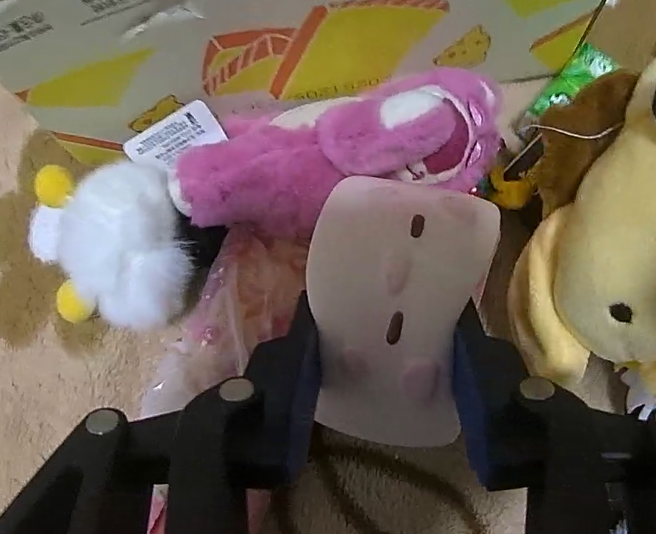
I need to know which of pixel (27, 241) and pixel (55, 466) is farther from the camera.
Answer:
Pixel (27, 241).
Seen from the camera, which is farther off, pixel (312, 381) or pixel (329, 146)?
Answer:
Pixel (329, 146).
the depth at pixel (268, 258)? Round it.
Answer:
Around 15 centimetres.
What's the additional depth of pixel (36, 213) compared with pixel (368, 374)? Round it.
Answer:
Around 8 centimetres.
